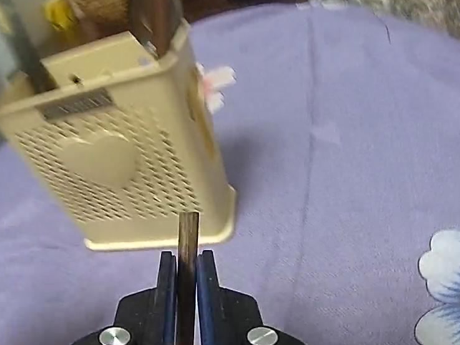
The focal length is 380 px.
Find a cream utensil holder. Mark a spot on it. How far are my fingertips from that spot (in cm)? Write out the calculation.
Where the fingertips would meet: at (188, 271), depth ≈ 12.9 cm
Cream utensil holder: at (123, 144), depth ≈ 23.9 cm
Forward = object depth - fingertip depth = 23.9 - 12.9 = 11.0 cm
Right of the fingertips ≈ -4.0 cm
Down from the fingertips ≈ -5.0 cm
Total distance = sqrt(forward^2 + right^2 + down^2) = sqrt(11.0^2 + (-4.0)^2 + (-5.0)^2) = 12.7 cm
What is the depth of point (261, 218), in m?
0.297
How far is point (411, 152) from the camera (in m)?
0.290
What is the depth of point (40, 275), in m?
0.323
